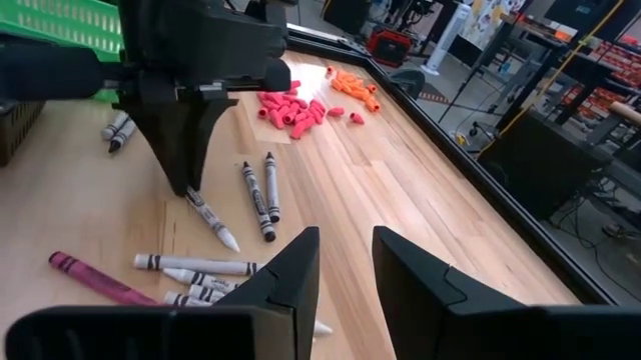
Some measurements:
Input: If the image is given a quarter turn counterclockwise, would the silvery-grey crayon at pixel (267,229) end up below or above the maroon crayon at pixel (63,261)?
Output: above
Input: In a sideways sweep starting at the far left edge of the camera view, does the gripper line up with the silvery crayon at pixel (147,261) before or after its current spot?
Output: before
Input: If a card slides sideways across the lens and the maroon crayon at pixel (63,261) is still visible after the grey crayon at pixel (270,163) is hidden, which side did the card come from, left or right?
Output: right
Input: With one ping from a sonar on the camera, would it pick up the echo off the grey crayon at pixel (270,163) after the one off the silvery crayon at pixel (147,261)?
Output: yes
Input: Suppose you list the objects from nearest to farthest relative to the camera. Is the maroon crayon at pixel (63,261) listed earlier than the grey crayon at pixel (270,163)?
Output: yes
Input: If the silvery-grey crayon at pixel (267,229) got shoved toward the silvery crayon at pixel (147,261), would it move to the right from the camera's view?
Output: no
